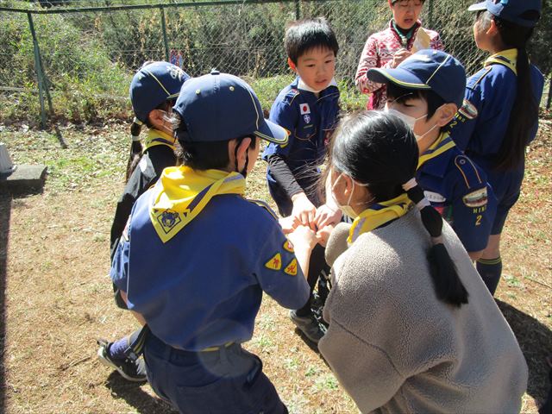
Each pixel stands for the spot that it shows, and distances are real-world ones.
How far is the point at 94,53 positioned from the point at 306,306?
7.44 metres

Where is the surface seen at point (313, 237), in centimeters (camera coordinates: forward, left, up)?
(192, -16, -13)

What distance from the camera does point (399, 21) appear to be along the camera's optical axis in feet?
10.1

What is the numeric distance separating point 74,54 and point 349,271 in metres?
8.32

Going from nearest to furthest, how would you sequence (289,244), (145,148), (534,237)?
(289,244), (145,148), (534,237)

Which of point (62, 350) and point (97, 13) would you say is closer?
point (62, 350)

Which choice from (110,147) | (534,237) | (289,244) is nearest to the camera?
(289,244)

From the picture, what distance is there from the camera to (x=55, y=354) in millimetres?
2834

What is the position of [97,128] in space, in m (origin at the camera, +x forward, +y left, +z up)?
(7.09, 2.87, 1.27)

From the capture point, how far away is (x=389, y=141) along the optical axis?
1.26 metres

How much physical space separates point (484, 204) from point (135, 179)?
1.54 meters

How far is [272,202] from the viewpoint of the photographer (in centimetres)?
486

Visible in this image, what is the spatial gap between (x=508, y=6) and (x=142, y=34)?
7455 mm

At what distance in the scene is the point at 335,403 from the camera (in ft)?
8.04

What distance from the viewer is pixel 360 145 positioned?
1.27 meters

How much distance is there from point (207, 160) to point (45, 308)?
2.52m

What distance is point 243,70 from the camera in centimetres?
818

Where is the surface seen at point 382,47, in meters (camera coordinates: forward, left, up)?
(3.06, -0.74, 1.11)

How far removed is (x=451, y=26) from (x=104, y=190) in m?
6.49

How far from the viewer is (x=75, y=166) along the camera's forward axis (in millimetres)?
5746

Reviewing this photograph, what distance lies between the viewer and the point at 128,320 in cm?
312

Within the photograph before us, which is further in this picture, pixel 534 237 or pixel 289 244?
pixel 534 237

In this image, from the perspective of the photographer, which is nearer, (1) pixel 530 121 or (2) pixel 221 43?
(1) pixel 530 121
